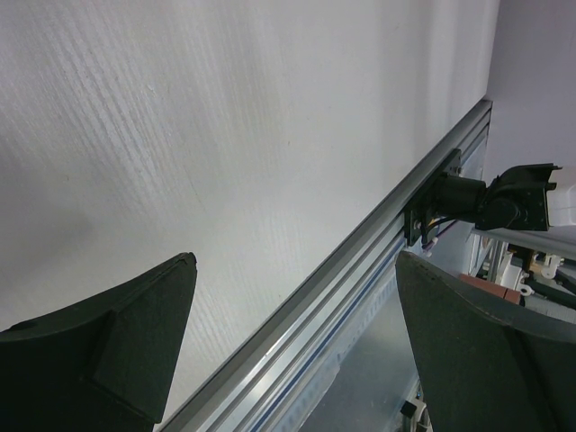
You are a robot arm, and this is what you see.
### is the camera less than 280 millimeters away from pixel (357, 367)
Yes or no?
no

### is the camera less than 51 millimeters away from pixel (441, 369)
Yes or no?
no

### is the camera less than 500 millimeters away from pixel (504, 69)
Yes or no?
no

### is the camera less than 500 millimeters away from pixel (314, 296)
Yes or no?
yes

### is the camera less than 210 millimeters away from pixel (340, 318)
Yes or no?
no

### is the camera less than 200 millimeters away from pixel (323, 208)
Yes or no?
no

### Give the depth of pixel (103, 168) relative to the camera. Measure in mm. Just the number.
153

